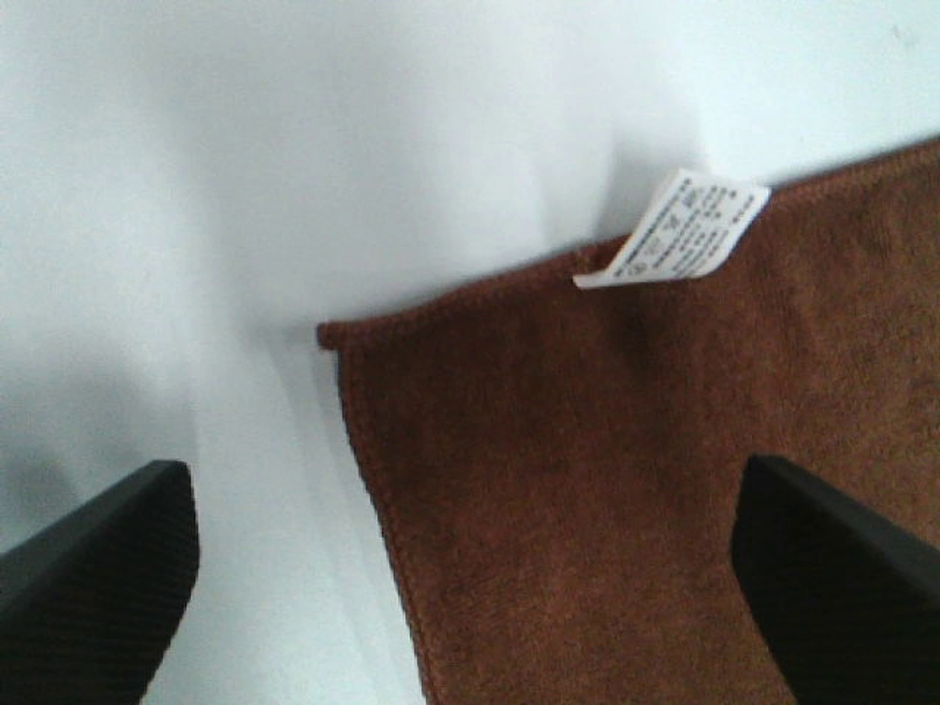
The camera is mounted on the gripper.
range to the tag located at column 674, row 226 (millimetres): 135
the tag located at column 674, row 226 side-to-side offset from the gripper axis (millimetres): right: 39
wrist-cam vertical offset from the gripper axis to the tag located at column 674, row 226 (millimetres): up: 41
